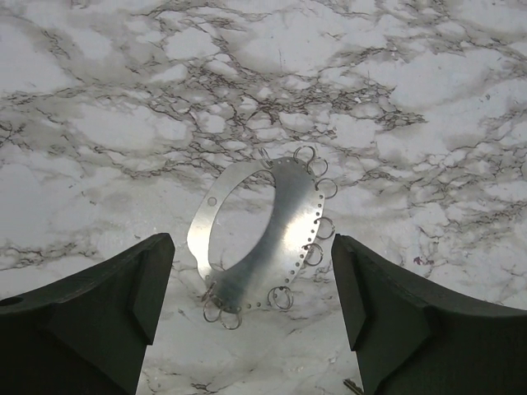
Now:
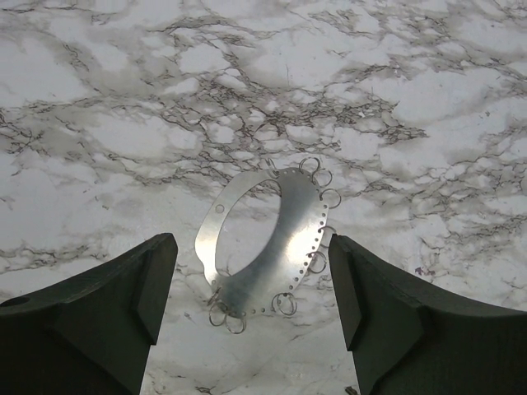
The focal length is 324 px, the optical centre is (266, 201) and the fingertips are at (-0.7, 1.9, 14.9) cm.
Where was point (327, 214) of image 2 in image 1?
[323, 204]
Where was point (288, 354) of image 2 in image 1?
[285, 348]
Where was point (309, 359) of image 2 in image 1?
[306, 352]
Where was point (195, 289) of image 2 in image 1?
[188, 284]
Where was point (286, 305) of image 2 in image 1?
[282, 299]
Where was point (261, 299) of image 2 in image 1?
[256, 293]
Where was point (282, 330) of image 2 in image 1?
[278, 324]
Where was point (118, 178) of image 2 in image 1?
[106, 171]
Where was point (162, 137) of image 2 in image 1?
[150, 127]
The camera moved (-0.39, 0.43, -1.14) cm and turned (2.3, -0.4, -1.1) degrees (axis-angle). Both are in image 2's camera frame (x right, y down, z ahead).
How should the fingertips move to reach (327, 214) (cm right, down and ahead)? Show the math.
Same point in image 1: (323, 204)
Lens distortion: small
Corrected for the turn = (323, 204) rotated by (-2.3, 0.4, 1.1) degrees = (325, 218)
Shift in y = 218 − 214 = 4 px, too small to triangulate
Estimated depth ≈ 35.6 cm
Right of the camera = (x − centre x) × depth ÷ focal length = (327 − 266) × 35.6 ÷ 324 = 6.7 cm
Down from the camera = (y − centre y) × depth ÷ focal length = (214 − 201) × 35.6 ÷ 324 = 1.4 cm
From the fingertips = (right, down, depth) − fingertips = (6.7, 1.4, 35.6) − (-0.7, 1.9, 14.9) = (7.4, -0.5, 20.7) cm
If I closed now, would that point be between the fingertips? no
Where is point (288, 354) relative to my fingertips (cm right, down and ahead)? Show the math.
Same point in image 1: (285, 348)
Lens distortion: small
Corrected for the turn = (285, 348) rotated by (-2.3, 0.4, 1.1) degrees = (285, 364)
Shift in y = 364 − 354 = 10 px
Pixels from centre = 364 − 201 = 163 px
Depth = (focal length × move down − pixels from centre × move ahead) ÷ shift = (324 × 0.43 − 163 × (-1.14)) ÷ 10 = (139.32 − (-185.82)) ÷ 10 = 325.14 ÷ 10 = 32.5 cm
Right of the camera ≈ 2.3 cm
Down from the camera ≈ 15.5 cm
From the fingertips = (right, down, depth) − fingertips = (2.3, 15.5, 32.5) − (-0.7, 1.9, 14.9) = (3.0, 13.6, 17.6) cm
If I closed now, would that point be between the fingertips? no
